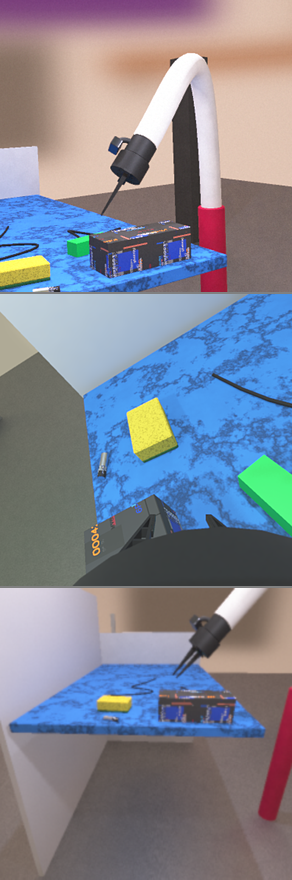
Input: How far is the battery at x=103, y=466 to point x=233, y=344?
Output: Roughly 1.2 ft.
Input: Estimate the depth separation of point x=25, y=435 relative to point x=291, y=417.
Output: Something like 6.0 ft.
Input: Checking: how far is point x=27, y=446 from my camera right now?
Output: That's 6.4 ft.
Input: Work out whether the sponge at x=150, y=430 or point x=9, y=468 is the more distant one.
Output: Point x=9, y=468.
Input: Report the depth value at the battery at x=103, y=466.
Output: Around 1.1 ft.
